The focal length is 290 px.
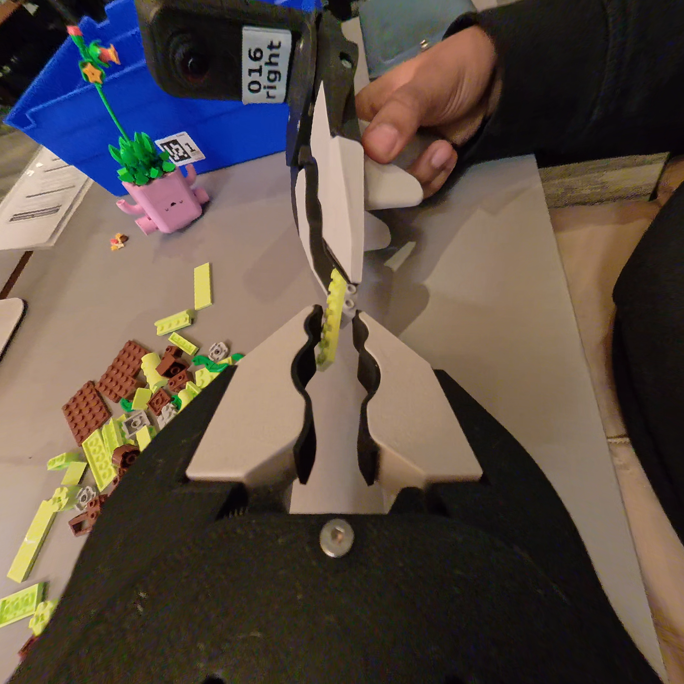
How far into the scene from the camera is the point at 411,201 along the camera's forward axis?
0.153m

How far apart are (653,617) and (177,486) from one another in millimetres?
207

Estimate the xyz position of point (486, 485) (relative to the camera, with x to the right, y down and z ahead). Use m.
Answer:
(0.031, 0.031, 0.063)

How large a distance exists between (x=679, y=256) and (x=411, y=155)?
15.1 centimetres

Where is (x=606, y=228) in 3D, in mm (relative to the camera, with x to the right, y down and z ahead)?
(205, -88, 222)

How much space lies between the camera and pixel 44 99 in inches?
12.19

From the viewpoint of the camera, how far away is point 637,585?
120mm

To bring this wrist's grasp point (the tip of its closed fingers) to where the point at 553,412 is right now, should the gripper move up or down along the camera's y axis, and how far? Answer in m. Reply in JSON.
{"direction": "down", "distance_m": 0.051}

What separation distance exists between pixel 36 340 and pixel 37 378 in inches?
2.04

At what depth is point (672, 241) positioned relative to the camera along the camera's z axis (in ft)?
0.474

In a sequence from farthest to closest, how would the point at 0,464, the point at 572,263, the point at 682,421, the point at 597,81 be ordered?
1. the point at 0,464
2. the point at 572,263
3. the point at 597,81
4. the point at 682,421

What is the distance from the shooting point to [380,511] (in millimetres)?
157

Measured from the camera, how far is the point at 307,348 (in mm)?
105

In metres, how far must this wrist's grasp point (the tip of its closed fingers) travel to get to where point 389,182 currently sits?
0.073

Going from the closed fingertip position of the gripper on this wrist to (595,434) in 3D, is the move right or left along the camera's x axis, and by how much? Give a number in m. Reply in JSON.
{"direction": "right", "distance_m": 0.126}

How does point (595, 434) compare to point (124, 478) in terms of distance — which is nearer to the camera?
point (124, 478)

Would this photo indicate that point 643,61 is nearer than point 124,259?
Yes

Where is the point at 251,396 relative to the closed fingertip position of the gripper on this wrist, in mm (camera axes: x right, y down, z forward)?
(-27, 30, -68)

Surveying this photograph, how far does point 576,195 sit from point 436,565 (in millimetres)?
1256

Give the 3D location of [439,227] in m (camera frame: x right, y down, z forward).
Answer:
(0.074, -0.087, 0.217)

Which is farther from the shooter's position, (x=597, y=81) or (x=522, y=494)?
(x=597, y=81)

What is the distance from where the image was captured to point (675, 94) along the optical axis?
17.2 centimetres

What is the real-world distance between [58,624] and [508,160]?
0.997 ft

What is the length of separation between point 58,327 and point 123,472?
7.96 inches

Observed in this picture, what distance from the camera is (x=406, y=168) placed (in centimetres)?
18.8

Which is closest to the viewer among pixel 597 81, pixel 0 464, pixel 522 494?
pixel 522 494

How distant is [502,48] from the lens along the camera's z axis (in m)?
0.161
